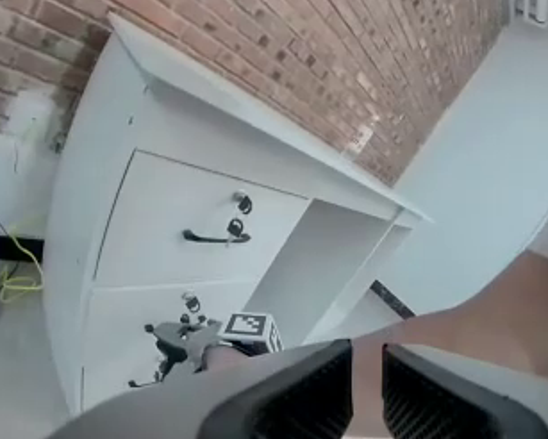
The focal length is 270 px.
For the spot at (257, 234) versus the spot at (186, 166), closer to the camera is the spot at (186, 166).
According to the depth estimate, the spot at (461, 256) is 1565 mm from the camera.
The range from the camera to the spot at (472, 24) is 1197 mm.
